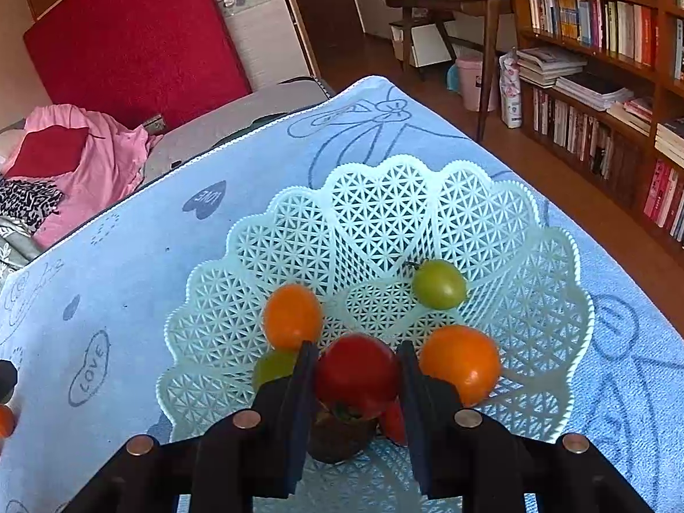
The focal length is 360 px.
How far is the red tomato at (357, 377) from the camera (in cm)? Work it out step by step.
True size ≈ 2.7 cm
Opposite edges: (357, 333), (357, 418)
Apparent size = 418 − 333 = 85 px
Depth = focal length × true size / apparent size = 360 × 2.7 / 85 = 11.4 cm
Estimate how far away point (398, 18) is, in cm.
319.9
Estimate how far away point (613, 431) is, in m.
0.13
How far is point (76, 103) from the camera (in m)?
2.21
